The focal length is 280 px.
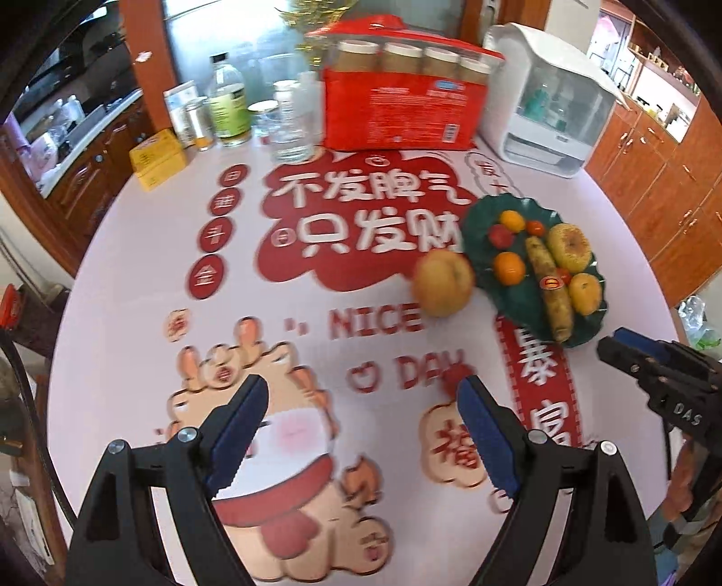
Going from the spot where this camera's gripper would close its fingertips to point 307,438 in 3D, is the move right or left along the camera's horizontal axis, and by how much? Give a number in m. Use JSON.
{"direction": "left", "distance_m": 0.045}

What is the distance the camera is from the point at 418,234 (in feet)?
1.10

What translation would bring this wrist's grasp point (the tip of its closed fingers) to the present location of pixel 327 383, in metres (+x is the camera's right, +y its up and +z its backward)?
(-0.029, -0.037, -0.117)

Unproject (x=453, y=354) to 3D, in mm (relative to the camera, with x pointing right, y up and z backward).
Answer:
(94, -49, -265)

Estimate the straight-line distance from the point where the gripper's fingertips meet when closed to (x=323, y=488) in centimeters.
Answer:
14.7

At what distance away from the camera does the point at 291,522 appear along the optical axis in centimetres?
18.4

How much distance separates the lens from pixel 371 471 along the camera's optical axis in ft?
0.69

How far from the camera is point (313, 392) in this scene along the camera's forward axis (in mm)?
243

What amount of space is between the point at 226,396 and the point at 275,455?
0.07 metres

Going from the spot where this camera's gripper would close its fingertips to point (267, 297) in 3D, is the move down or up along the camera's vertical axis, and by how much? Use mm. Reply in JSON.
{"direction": "up", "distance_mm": 43}

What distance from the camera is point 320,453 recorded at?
21.7 cm

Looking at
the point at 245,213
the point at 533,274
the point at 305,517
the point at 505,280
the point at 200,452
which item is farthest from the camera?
the point at 245,213

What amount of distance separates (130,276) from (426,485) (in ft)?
1.45

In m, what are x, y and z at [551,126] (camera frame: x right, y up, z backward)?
(0.361, 0.337, -0.345)

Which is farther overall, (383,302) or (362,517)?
(383,302)

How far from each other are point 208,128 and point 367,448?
58.9 cm

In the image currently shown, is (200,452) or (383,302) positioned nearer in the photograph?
(200,452)

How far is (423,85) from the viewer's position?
1.026 ft

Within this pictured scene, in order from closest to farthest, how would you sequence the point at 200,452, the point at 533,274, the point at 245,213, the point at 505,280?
the point at 200,452 → the point at 505,280 → the point at 533,274 → the point at 245,213

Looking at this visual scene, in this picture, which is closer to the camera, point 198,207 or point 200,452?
point 200,452

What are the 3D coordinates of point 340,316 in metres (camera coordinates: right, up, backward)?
(-0.018, -0.011, -0.279)

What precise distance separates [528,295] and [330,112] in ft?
1.26

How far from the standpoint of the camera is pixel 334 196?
14.33 inches

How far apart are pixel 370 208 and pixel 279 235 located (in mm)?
124

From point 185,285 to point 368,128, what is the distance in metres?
0.35

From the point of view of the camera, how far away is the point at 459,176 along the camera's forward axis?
407 millimetres

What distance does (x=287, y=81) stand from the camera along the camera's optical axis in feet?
1.28
